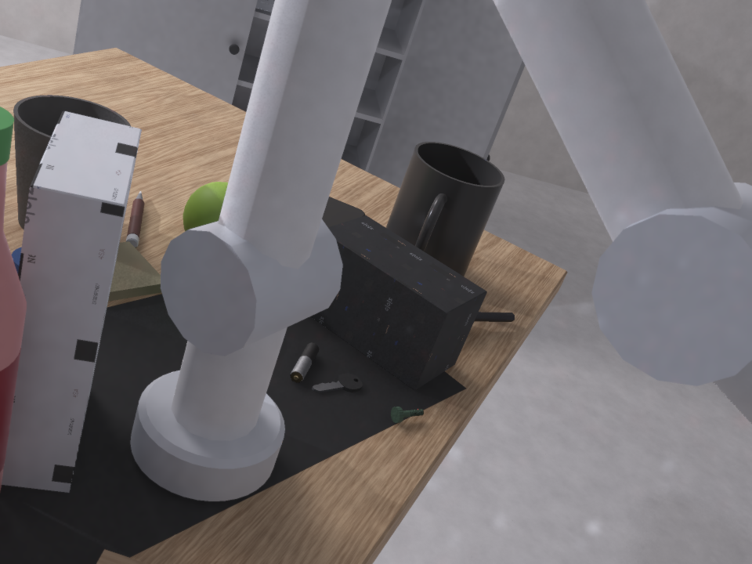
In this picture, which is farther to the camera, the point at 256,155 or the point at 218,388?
the point at 218,388

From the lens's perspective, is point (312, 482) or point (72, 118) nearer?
point (72, 118)

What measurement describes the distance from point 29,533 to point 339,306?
31.5cm

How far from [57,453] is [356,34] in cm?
28.1

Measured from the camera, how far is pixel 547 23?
13.84 inches

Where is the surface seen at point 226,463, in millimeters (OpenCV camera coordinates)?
(-88, 107, 518)

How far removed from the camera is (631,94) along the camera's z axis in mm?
346

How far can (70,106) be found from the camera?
731 mm

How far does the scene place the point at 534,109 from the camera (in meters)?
3.557

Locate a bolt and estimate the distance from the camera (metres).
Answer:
[400,414], 0.650 metres

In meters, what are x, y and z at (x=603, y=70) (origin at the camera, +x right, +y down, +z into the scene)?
(0.090, -0.083, 0.347)

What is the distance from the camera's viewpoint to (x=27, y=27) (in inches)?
126.61

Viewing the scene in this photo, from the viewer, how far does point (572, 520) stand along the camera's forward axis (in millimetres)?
1907

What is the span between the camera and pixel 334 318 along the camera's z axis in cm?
72.7

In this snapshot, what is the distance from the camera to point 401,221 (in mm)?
842

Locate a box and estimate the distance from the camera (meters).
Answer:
(399, 303), 0.685 meters

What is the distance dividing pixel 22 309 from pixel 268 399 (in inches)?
8.07

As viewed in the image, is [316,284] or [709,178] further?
[316,284]

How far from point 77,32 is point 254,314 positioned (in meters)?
2.097
